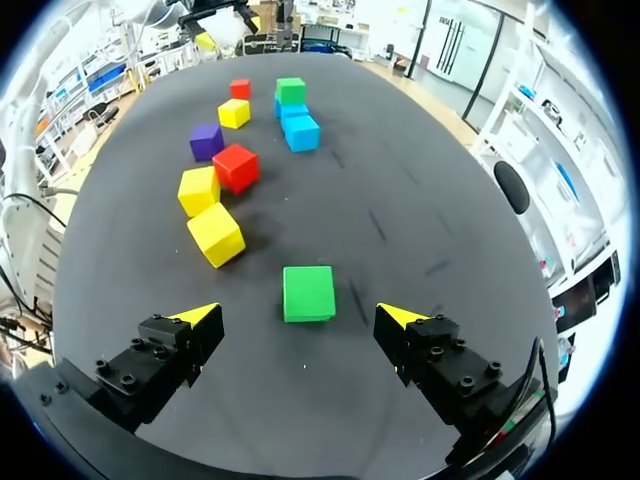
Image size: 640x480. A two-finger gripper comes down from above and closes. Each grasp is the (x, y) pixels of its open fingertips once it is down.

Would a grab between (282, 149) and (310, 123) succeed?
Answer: No

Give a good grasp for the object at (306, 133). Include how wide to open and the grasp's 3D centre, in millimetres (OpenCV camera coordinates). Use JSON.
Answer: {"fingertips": [[278, 142], [321, 136]], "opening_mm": 52, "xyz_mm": [-7, -108, 226]}

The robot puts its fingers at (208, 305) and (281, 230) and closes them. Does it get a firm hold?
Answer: No

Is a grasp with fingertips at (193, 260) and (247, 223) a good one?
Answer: Yes

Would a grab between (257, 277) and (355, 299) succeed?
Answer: Yes

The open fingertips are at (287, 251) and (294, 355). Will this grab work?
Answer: Yes

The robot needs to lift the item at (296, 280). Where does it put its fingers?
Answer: [[267, 299], [343, 298]]

